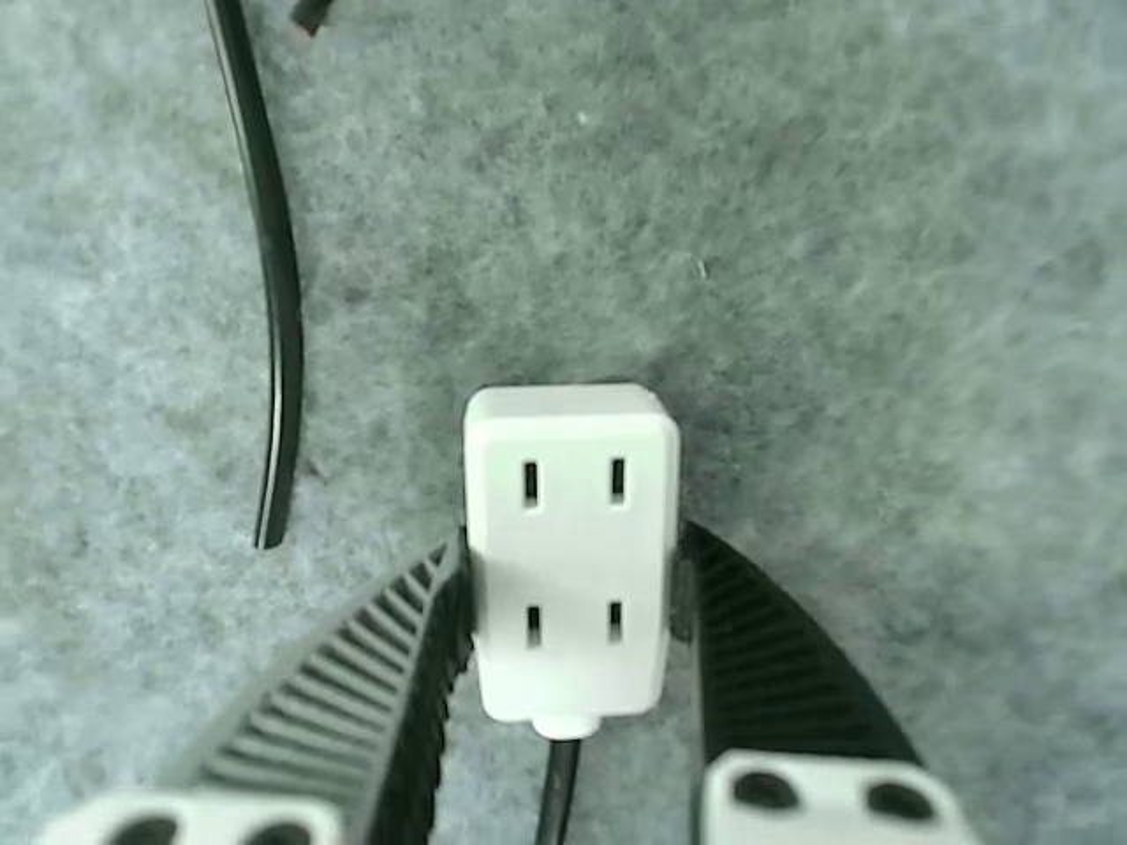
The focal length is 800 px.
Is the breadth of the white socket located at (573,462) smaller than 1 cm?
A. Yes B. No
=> B.
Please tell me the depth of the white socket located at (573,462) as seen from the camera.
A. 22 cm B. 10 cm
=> B.
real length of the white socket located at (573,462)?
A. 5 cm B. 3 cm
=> A.
